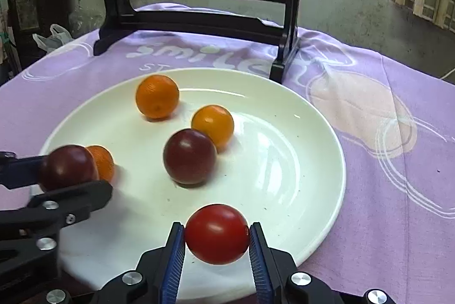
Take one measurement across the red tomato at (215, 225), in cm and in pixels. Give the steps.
Actual size: about 2.8 cm
Opposite edges: (212, 204), (221, 264)
Size in the image = sqrt((221 - 212)^2 + (264 - 204)^2) = 61 px
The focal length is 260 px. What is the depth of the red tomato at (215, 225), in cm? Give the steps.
Distance from the camera = focal length * actual size / size in the image = 260 * 2.8 / 61 = 11.9 cm
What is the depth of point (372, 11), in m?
0.681
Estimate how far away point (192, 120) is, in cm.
21.7
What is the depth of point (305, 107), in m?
0.231
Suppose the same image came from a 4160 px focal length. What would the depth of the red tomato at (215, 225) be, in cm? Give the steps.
Distance from the camera = focal length * actual size / size in the image = 4160 * 2.8 / 61 = 191.0 cm
